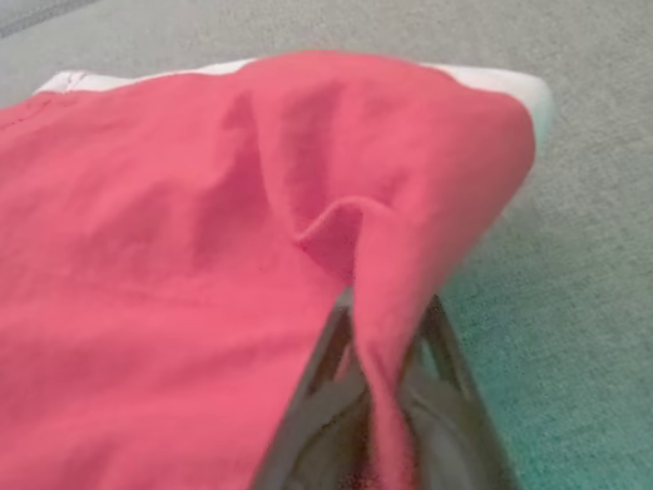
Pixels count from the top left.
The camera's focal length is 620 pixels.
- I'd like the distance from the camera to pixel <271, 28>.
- 27.0 centimeters
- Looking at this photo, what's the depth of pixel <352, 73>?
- 11.6 centimeters
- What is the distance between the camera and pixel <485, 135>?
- 10.3 centimeters
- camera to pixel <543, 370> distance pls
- 13.2 centimeters
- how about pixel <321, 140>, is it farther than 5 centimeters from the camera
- Yes
